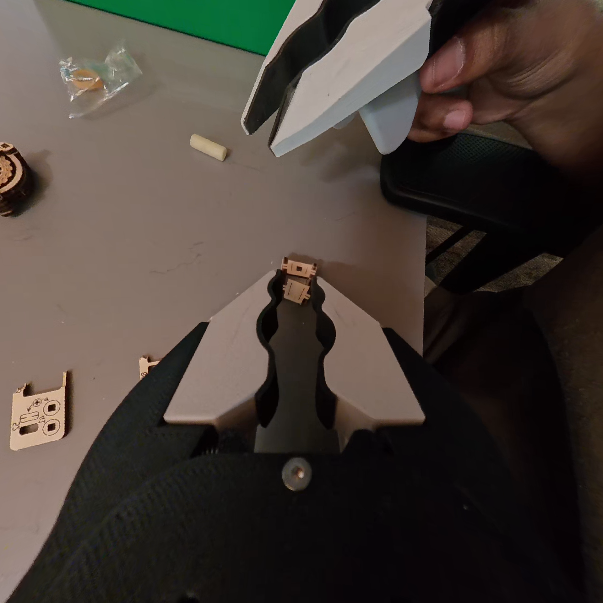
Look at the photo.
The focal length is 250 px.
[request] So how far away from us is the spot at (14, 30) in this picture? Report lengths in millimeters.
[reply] Around 202 mm.
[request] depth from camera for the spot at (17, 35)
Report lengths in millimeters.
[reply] Around 200 mm.
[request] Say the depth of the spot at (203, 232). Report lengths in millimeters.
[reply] Around 172 mm.
